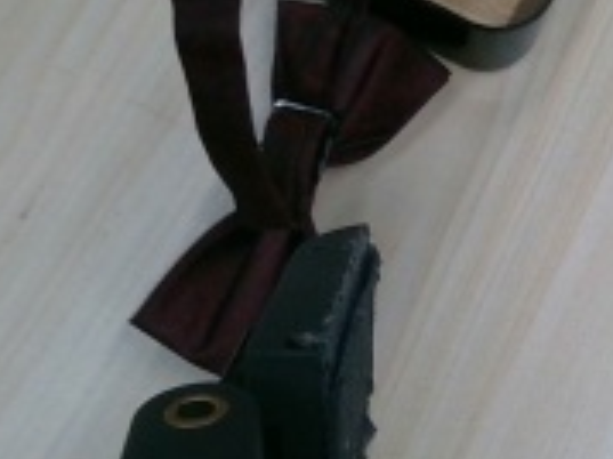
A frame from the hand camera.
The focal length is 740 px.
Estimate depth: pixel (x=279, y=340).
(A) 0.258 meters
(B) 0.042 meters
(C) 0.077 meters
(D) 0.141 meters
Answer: (C)
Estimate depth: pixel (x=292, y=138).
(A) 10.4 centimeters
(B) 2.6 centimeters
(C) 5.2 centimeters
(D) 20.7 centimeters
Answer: (D)
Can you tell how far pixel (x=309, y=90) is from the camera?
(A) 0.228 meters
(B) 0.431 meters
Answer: (A)
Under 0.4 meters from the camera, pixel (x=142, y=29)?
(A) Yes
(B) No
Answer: (A)
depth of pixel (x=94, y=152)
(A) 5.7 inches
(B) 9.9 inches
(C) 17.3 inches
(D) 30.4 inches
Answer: (B)
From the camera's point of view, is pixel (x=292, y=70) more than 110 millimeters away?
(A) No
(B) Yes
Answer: (B)
